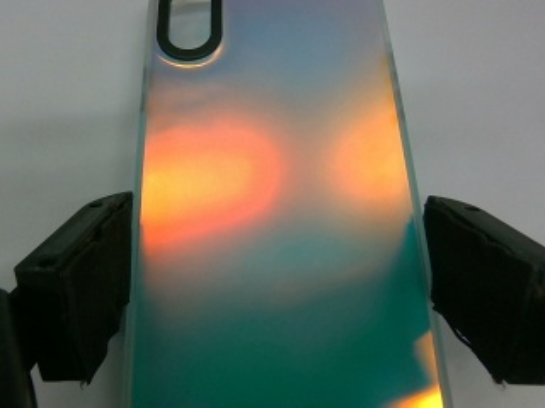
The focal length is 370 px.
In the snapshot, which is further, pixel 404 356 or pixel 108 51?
pixel 108 51

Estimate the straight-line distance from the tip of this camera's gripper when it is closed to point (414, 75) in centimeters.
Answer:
7.1

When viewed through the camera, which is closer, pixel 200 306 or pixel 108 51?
pixel 200 306

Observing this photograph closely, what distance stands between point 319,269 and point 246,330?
21 mm

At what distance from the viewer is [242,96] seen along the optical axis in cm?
9.1

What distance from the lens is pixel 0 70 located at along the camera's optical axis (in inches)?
4.65

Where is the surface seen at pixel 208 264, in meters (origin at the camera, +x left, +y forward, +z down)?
(0.014, 0.082, 0.014)

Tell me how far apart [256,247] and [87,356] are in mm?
40

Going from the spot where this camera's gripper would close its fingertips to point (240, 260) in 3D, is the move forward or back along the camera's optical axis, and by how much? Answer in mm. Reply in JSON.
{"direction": "back", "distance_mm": 31}

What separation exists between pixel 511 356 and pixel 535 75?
107 millimetres

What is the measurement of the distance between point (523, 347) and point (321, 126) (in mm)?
59

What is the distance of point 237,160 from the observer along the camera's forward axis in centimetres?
8.8

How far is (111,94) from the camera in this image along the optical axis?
118mm

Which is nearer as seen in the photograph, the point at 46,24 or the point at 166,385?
the point at 166,385

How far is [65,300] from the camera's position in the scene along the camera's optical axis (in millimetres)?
61

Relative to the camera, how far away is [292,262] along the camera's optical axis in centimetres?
8.4

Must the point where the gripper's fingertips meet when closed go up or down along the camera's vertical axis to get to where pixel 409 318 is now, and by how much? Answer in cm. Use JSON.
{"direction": "down", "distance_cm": 1.7}

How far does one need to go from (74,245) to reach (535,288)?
0.080 meters

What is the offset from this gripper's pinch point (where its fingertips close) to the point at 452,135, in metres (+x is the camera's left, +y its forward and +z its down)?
(-0.057, 0.009, -0.030)

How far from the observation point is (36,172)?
108mm

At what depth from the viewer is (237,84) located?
0.092m

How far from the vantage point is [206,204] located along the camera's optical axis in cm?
8.5

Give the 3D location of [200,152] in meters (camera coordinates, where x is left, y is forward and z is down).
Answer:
(0.017, 0.087, -0.012)

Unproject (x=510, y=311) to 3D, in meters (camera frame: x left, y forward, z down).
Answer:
(-0.042, 0.068, 0.019)

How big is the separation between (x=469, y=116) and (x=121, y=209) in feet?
0.366
